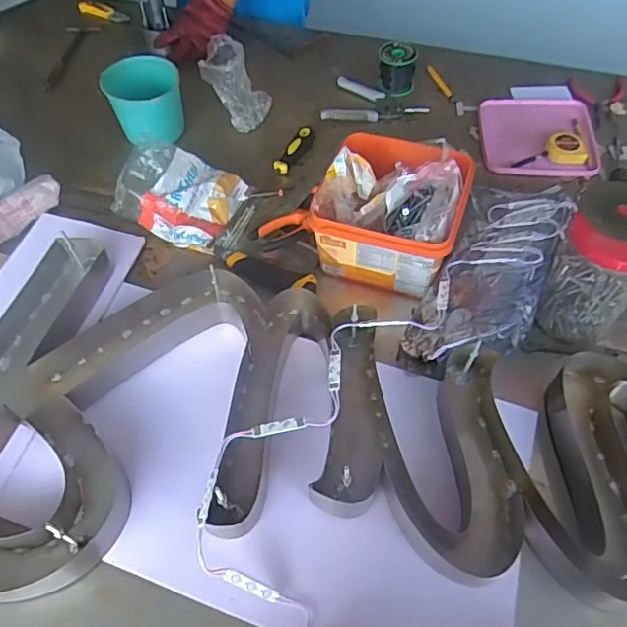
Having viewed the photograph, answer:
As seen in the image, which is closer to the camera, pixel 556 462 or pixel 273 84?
pixel 556 462

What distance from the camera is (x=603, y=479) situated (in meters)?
0.626

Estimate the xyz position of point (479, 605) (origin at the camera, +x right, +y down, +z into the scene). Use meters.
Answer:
(0.163, 0.287, 0.541)

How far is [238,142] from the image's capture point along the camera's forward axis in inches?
39.30

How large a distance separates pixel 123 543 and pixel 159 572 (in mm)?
52

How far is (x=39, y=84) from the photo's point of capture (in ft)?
3.729

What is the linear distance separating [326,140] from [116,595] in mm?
762

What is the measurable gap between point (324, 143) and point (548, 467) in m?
0.638

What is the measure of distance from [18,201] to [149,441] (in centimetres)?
46.4

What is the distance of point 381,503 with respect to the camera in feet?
1.974

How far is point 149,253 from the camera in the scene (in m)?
0.849

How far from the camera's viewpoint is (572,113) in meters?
0.994

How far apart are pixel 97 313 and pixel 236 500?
0.344 meters

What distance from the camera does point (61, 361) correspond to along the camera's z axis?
0.707 metres

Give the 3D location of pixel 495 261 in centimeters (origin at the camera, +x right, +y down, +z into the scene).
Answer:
(24.0, -6.8, 72.6)

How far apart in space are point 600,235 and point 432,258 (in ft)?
0.624

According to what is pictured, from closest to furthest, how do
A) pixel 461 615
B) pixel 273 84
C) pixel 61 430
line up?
pixel 461 615 → pixel 61 430 → pixel 273 84

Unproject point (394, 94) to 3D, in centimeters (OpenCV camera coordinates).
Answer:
(15.5, -41.8, 105.1)

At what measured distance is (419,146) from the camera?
74.7 centimetres

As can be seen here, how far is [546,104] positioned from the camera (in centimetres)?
100.9

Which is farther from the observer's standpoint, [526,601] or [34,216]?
[34,216]

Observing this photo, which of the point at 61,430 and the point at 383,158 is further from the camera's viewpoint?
the point at 383,158

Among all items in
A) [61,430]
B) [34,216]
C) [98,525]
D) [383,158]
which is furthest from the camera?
[34,216]
